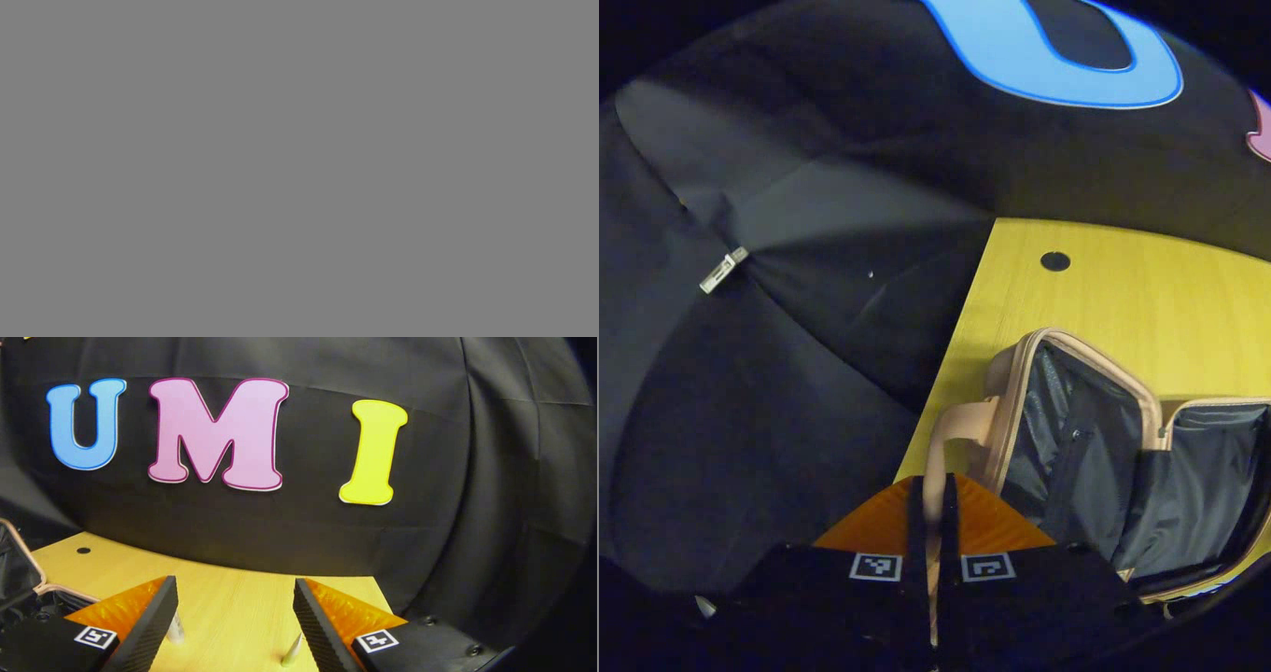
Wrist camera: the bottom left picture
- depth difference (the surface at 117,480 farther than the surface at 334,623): 45.4 cm.
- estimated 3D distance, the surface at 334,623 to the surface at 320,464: 52.2 cm.
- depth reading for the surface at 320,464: 59.4 cm.
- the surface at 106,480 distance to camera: 55.0 cm.
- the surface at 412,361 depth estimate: 53.3 cm.
